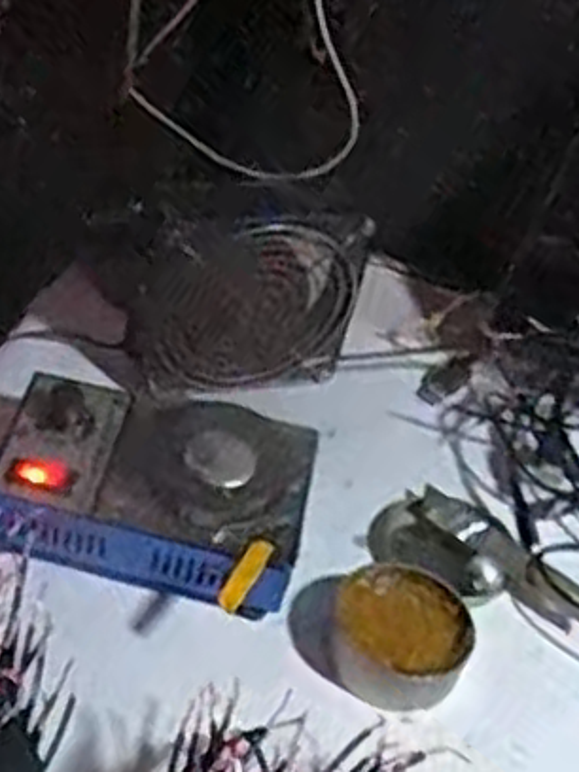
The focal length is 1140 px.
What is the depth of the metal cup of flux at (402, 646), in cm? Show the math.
Opposite edges: (402, 563), (402, 712)
Real size ~ 6.9 cm
Size in the image = 712 - 563 = 149 px
Distance from the camera = focal length * real size / size in the image = 1140 * 6.9 / 149 = 52.8 cm
